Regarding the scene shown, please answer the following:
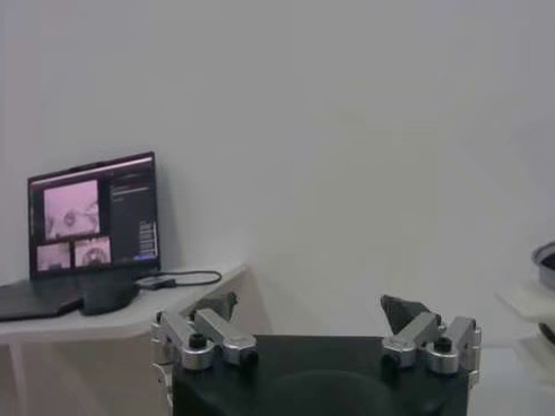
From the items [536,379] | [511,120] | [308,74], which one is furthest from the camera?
[308,74]

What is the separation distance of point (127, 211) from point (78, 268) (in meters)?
0.174

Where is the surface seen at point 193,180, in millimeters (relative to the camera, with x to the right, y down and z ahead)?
(-179, -59, 810)

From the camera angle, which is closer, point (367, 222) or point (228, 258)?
point (367, 222)

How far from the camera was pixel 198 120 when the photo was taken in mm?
803

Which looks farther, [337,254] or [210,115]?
[210,115]

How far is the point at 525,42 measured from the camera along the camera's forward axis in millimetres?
602

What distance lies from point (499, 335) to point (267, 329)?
43.6cm

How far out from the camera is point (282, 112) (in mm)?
744

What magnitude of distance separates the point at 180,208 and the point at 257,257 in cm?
20.4

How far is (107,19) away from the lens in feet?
2.838

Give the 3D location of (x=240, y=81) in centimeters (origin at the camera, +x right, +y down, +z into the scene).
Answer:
(-7.6, -25.9, 77.0)

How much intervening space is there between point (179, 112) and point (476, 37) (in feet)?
1.958

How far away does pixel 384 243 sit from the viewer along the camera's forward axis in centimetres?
69.0

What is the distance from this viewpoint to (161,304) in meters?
0.529

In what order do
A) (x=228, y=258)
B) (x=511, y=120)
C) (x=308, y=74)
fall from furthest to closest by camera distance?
(x=228, y=258), (x=308, y=74), (x=511, y=120)

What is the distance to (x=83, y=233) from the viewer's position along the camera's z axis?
849 mm

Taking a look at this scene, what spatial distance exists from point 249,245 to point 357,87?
37.9cm

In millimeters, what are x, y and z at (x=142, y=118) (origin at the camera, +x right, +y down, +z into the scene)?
(-300, -201, 845)

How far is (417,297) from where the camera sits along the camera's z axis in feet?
2.217

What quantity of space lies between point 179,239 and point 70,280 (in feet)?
0.753

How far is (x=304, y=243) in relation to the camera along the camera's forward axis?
2.425ft

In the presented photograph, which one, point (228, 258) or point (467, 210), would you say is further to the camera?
point (228, 258)
